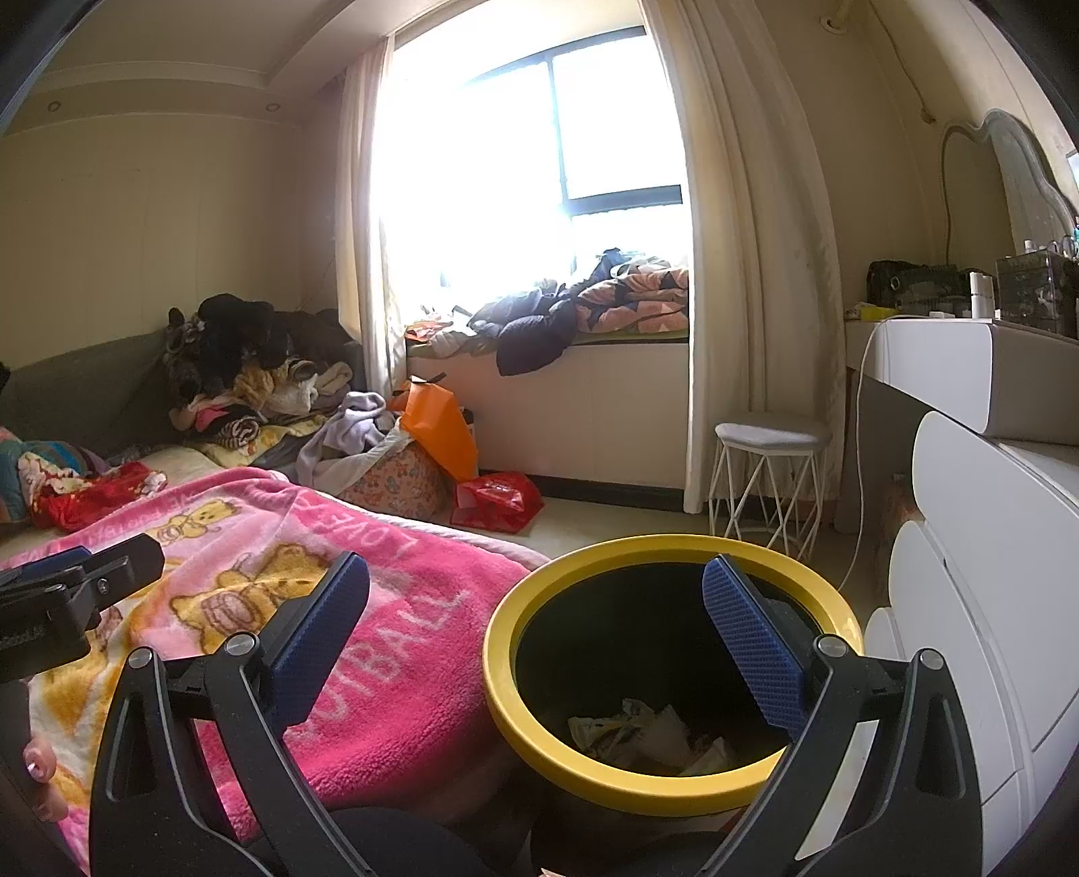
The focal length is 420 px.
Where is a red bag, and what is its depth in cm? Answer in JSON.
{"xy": [500, 500], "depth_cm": 156.4}
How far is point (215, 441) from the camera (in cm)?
137.6
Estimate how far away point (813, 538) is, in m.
0.991
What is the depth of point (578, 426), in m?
1.643
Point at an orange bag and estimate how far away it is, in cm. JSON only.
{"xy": [439, 426], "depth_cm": 161.3}
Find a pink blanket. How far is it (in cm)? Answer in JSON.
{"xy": [405, 648], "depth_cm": 28.4}
